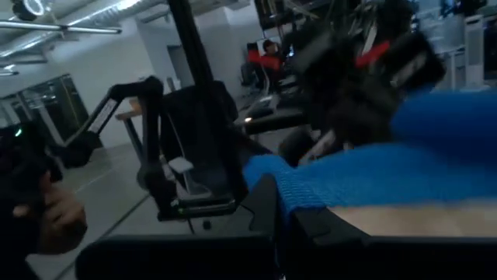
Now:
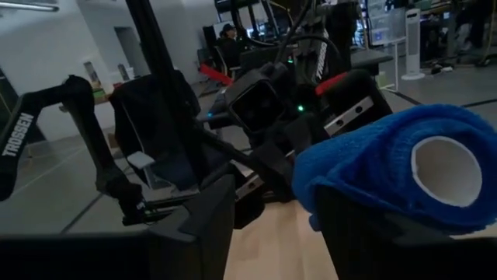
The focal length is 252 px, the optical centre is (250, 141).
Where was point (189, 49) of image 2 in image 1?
[233, 64]
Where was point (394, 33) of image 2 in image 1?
[451, 42]
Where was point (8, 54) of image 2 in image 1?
[80, 72]
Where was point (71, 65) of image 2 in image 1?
[128, 80]
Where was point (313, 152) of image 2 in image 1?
moved
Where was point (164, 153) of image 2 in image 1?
[203, 163]
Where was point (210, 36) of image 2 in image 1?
[253, 51]
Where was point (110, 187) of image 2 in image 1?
[149, 183]
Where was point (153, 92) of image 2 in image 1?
[196, 101]
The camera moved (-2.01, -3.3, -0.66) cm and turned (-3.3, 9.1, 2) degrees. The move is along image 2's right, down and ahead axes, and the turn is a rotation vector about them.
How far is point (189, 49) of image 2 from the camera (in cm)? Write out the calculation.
In image 1: (233, 64)
Lens distortion: small
Without the rotation = (233, 64) rotated by (3.3, -9.1, -2) degrees = (188, 47)
Disparity in y = 47 − 49 = -2 px, too small to triangulate
Estimated depth ≈ 517.8 cm
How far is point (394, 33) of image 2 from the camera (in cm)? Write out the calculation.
In image 1: (451, 42)
Lens distortion: small
Without the rotation = (451, 42) rotated by (3.3, -9.1, -2) degrees = (393, 30)
Disparity in y = 30 − 33 = -3 px, too small to triangulate
Estimated depth ≈ 337.5 cm
